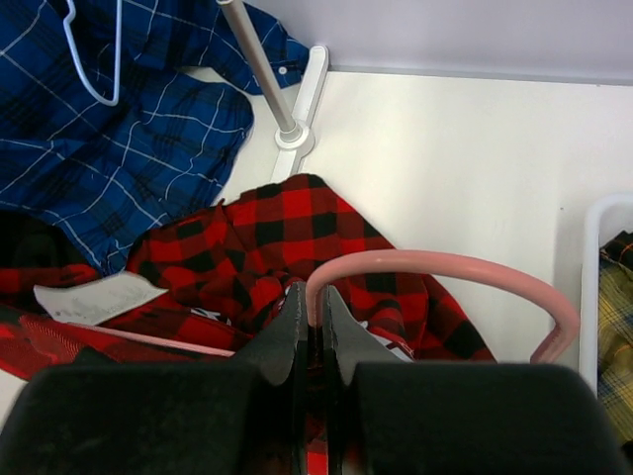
At what distance from the camera does the point at (x=389, y=157) appear?
57.7 cm
How far from the camera would you say the point at (x=110, y=51) is?
63.4 cm
the point at (x=361, y=338) or the point at (x=223, y=267) nearer to camera
the point at (x=361, y=338)
Judging from the image, how far is the point at (x=317, y=82) from the point at (x=389, y=157)?
18.4 cm
How much distance separates the camera from the point at (x=251, y=191)?
57.0 cm
Depth of the point at (x=385, y=54) from the viewer?
64.0 cm
Tell me how far into the scene the point at (x=317, y=82) sits, measured from the camera.
63.7 cm
